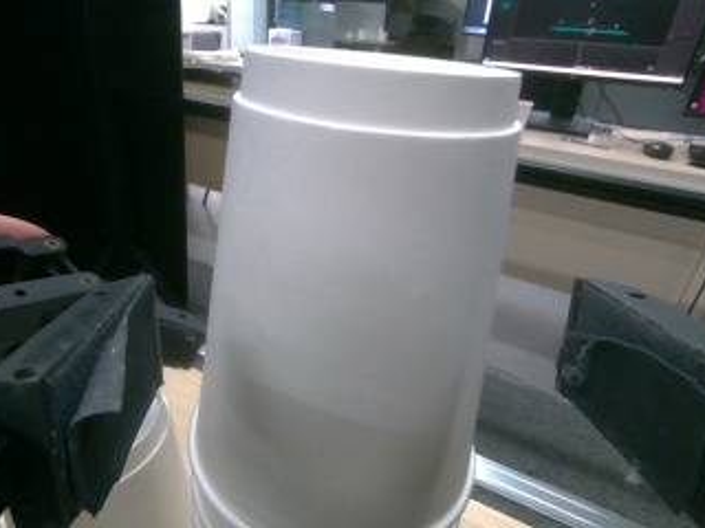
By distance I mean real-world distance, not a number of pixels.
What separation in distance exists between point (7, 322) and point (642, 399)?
0.529ft

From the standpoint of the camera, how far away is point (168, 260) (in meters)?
1.510

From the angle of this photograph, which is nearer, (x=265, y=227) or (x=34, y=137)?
(x=265, y=227)

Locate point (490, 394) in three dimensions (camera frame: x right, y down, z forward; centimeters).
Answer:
(43.8, 42.1, 157.6)

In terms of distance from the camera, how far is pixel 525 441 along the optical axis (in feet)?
4.665

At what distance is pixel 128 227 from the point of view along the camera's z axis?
57.06 inches

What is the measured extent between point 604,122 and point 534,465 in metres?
1.211

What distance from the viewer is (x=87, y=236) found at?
4.850 ft

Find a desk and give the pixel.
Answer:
(622, 166)

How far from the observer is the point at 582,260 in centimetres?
147.2

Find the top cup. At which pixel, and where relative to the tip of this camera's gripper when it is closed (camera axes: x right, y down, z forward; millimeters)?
[366,251], offset (3, -9, -18)

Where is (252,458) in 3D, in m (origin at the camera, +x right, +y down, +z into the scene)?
(-0.024, 0.047, 0.115)

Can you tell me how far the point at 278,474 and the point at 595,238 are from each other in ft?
4.931

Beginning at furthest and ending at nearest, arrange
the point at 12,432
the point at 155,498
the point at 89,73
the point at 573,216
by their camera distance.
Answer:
the point at 573,216 > the point at 89,73 > the point at 155,498 > the point at 12,432

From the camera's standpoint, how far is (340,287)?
3.82 inches

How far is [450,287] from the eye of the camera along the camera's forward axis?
102mm

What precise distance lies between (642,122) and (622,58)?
25.8 centimetres

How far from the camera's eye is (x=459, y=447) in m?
0.122

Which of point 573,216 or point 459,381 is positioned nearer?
point 459,381
